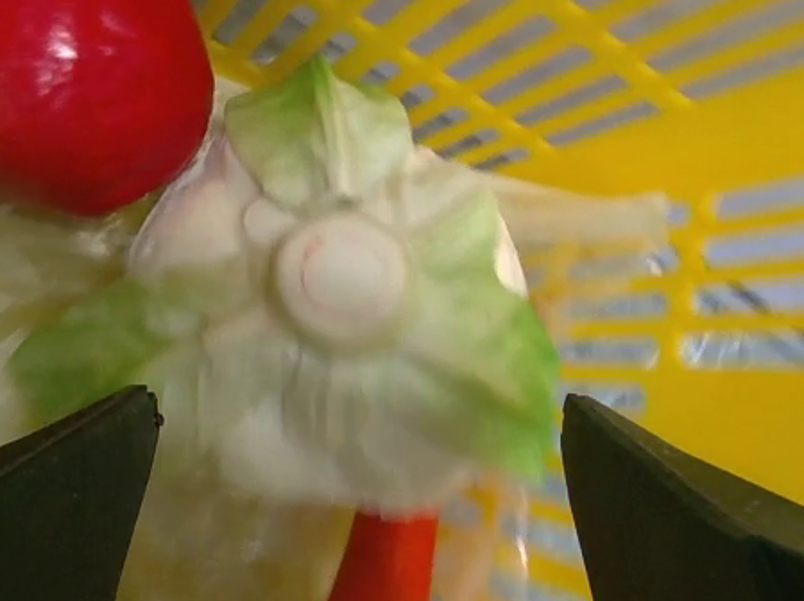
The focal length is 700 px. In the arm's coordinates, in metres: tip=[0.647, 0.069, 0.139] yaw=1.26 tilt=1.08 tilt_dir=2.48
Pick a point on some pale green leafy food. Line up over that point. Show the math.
Pale green leafy food: at (323, 324)
Going straight down, the gripper lands at: (309, 405)
Gap right in the picture ~ 0.000 m
Gap up in the picture ~ 0.019 m
Picture right, in the arm's axes = (cos(yaw), sin(yaw)) = (cos(1.26), sin(1.26)) = (0.306, 0.952)
Picture up, in the arm's axes = (-sin(yaw), cos(yaw)) = (-0.952, 0.306)
Move = gap right * picture right + gap up * picture up = 0.000 * (0.306, 0.952) + 0.019 * (-0.952, 0.306) = (-0.018, 0.006) m
New position = tip + move = (0.647, 0.069) + (-0.018, 0.006) = (0.629, 0.075) m
Length of the move = sqrt((-0.018)**2 + 0.006**2) = 0.019 m
Lined up to begin with (within 0.02 m)? 0.019 < 0.02, so yes
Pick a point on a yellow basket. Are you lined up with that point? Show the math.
Yellow basket: at (740, 52)
Going straight down, the gripper lands at: (309, 405)
Gap right in the picture ~ 0.089 m
Gap up in the picture ~ 0.089 m
Picture right, in the arm's axes = (cos(yaw), sin(yaw)) = (cos(1.26), sin(1.26)) = (0.306, 0.952)
Picture up, in the arm's axes = (-sin(yaw), cos(yaw)) = (-0.952, 0.306)
Move = gap right * picture right + gap up * picture up = 0.089 * (0.306, 0.952) + 0.089 * (-0.952, 0.306) = (-0.057, 0.112) m
New position = tip + move = (0.647, 0.069) + (-0.057, 0.112) = (0.590, 0.181) m
Length of the move = sqrt((-0.057)**2 + 0.112**2) = 0.126 m
Lined up (within 0.02 m)? 0.126 >= 0.02, so no
